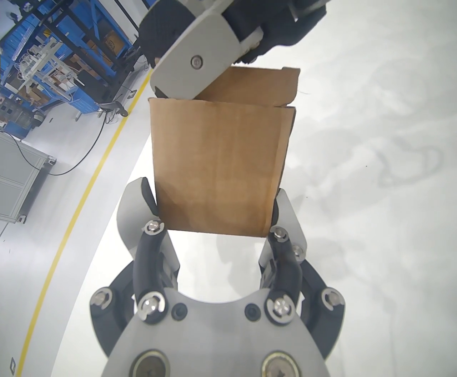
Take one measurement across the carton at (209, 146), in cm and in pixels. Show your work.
Real span ≈ 8.0 cm
Edge pixels: (152, 142), (285, 153)
Apparent span = √((285 - 152)² + (153 - 142)²) = 133 px
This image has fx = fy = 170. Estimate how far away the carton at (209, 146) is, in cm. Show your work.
Distance from the camera = focal length · real span / apparent span = 170 · 8.0 / 133 = 10.2 cm
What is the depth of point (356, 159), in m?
0.193
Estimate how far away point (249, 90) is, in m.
0.090
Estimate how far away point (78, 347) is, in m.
0.229
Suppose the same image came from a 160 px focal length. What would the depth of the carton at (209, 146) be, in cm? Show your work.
Distance from the camera = focal length · real span / apparent span = 160 · 8.0 / 133 = 9.6 cm
